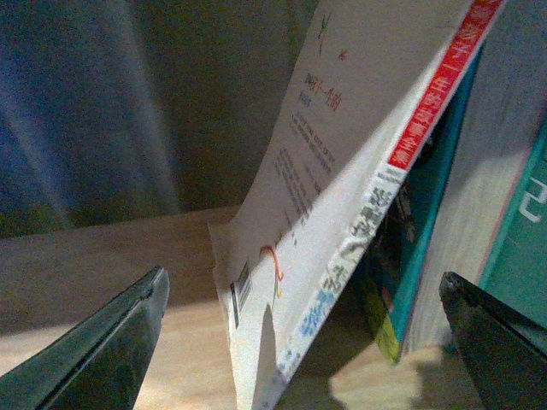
[INFO] the spot at (333, 65) camera range: 0.146 metres
[INFO] camera depth of the spot at (464, 162): 0.126 metres
[INFO] the spot at (167, 150) observed depth: 0.418 metres
[INFO] depth reading for the spot at (57, 65): 0.345 metres
[INFO] the spot at (24, 154) z-depth: 0.386 metres
[INFO] est. distance the spot at (333, 65) to the spot at (261, 339): 0.130 metres
